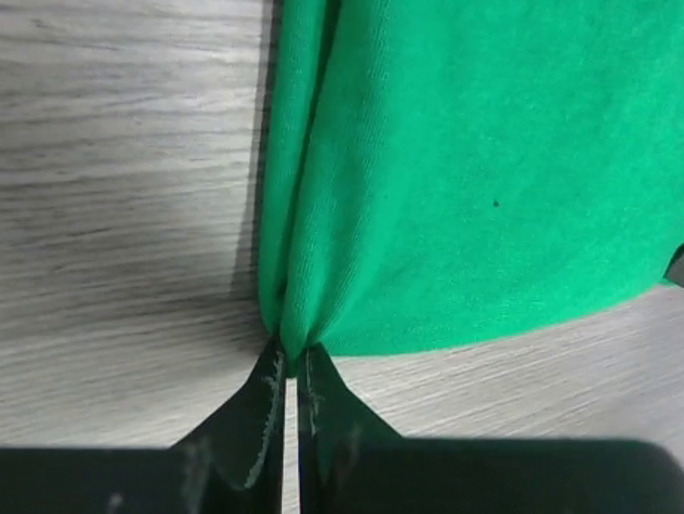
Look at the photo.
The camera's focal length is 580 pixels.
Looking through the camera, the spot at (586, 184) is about 0.181 metres away.
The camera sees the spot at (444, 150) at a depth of 0.145 metres.
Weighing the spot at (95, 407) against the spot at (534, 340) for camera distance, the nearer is the spot at (95, 407).
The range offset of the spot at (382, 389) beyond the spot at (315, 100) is 0.061 metres.
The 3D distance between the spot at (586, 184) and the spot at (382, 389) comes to 0.089 metres.
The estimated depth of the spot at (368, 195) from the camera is 0.135 metres.
